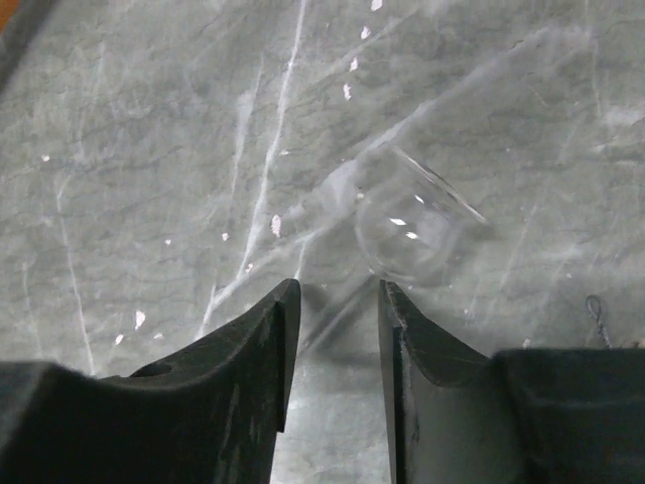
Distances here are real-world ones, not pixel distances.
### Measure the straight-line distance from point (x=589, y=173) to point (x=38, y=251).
0.206 m

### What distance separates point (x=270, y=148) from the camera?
0.156 m

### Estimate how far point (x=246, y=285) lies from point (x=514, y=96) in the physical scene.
0.113 m

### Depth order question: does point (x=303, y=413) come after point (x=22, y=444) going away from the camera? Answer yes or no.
yes

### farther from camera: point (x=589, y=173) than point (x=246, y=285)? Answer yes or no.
no

